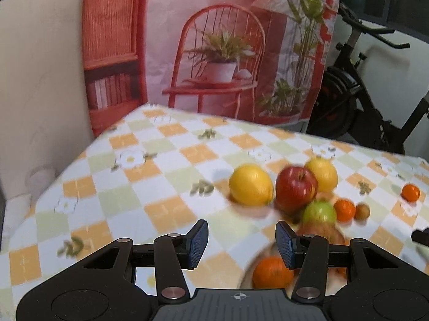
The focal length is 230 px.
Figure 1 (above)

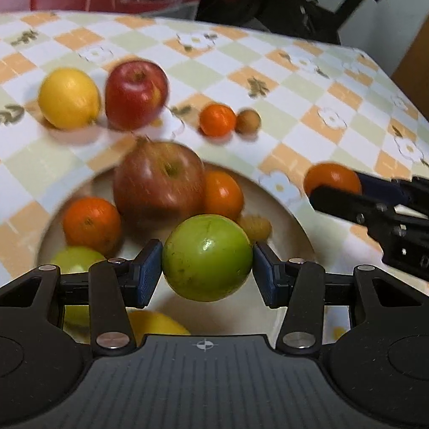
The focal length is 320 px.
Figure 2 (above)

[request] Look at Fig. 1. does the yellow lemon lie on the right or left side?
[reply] right
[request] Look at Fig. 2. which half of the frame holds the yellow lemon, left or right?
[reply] left
